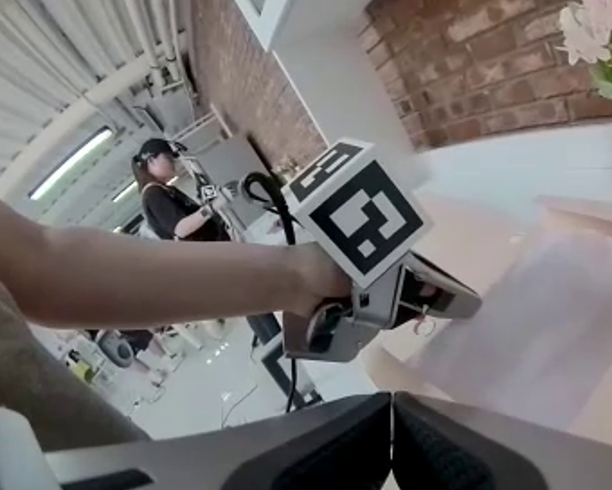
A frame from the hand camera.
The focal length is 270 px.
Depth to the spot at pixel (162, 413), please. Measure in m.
Roughly 2.674 m.

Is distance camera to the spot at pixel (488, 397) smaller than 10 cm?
No.

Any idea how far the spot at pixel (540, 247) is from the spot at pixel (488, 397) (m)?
Roughly 0.215 m.

